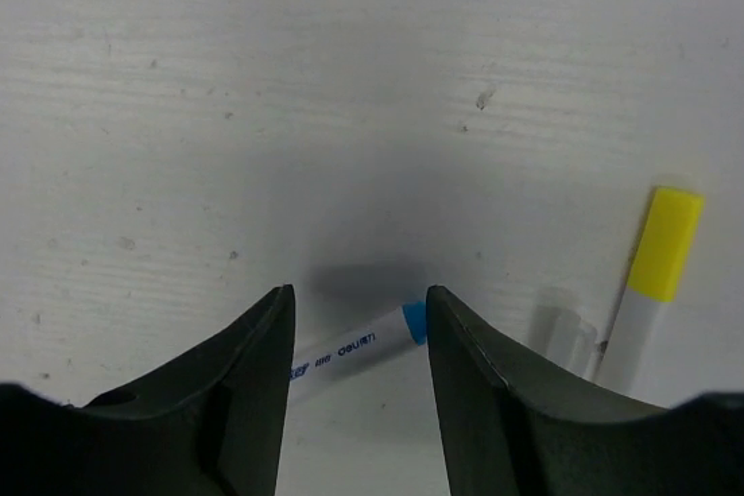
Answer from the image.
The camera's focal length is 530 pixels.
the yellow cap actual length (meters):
0.031
